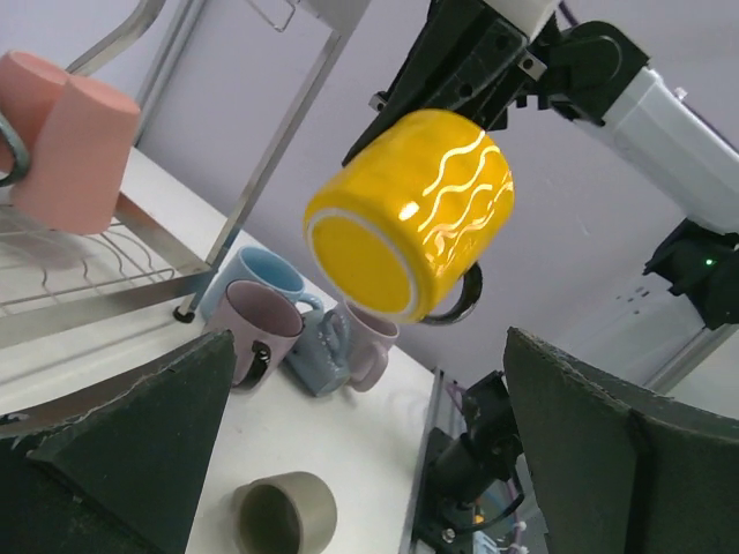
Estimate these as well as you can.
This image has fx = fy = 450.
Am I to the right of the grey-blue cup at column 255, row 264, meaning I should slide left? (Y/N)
Y
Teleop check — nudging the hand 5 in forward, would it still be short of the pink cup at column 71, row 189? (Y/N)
Y
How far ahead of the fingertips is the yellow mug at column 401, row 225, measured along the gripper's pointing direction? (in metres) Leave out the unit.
0.064
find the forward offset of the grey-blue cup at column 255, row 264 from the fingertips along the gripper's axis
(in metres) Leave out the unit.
0.289
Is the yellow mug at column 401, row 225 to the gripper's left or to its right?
right
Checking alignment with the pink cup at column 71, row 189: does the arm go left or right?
left
